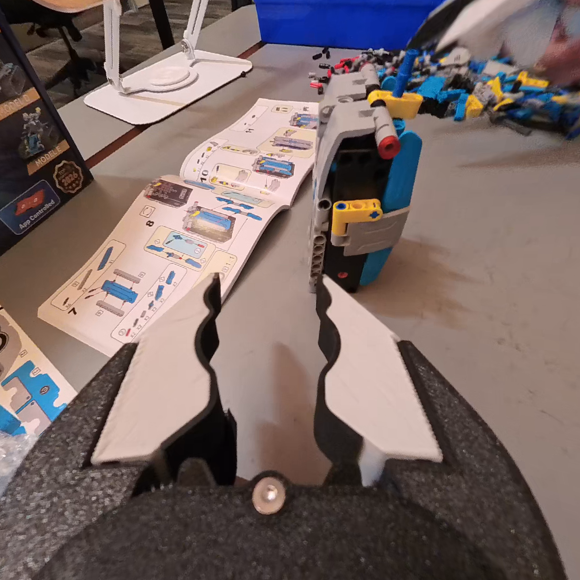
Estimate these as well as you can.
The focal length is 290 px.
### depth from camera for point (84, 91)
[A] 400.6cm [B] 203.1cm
B

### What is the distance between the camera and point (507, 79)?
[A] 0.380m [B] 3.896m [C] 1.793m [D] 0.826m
A

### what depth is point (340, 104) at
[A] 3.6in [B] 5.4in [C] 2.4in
B

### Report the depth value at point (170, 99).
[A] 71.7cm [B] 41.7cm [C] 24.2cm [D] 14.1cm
B

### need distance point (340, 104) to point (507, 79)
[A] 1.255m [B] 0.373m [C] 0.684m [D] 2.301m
B

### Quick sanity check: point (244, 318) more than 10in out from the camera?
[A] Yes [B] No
B

